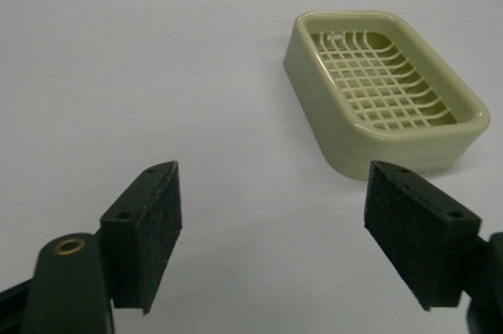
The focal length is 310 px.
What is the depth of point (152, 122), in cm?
18.5
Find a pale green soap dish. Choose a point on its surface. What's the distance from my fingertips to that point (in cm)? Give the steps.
Where the fingertips would meet: pixel (268, 184), depth ~ 11.4 cm
Pale green soap dish: pixel (396, 112), depth ~ 18.6 cm
Forward = object depth - fingertip depth = 18.6 - 11.4 = 7.2 cm
Right of the fingertips ~ 8.3 cm
Down from the fingertips ~ -3.9 cm
Total distance = sqrt(forward**2 + right**2 + down**2) = sqrt(7.2**2 + 8.3**2 + (-3.9)**2) = 11.7 cm
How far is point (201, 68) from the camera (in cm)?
21.9
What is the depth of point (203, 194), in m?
0.157
